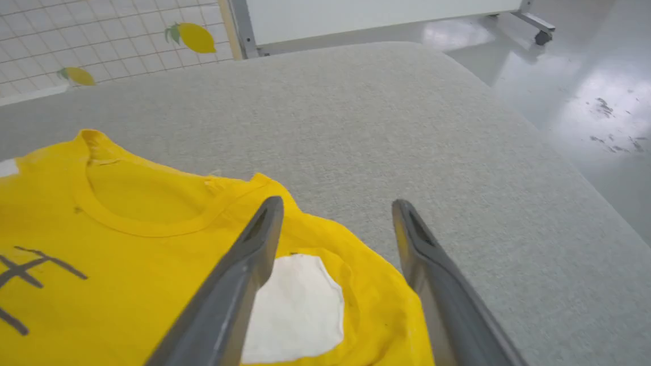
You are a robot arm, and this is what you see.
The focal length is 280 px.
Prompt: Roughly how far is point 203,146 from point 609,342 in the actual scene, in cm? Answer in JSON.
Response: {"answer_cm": 33.9}

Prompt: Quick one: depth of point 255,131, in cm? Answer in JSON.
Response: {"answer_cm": 27.8}

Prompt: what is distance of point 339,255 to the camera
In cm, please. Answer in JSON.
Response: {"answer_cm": 19.4}

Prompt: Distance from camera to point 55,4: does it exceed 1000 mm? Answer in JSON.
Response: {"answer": false}

